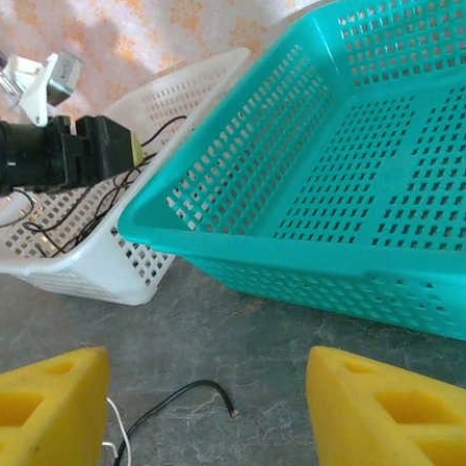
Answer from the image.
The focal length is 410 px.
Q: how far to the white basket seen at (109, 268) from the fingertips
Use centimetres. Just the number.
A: 25.5
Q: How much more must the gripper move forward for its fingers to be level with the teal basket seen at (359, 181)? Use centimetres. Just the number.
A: 26.2
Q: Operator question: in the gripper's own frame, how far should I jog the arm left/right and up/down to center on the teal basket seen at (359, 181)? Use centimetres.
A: right: 13.2, then down: 5.7
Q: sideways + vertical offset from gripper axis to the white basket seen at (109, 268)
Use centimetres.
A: left: 8.1, then down: 11.5
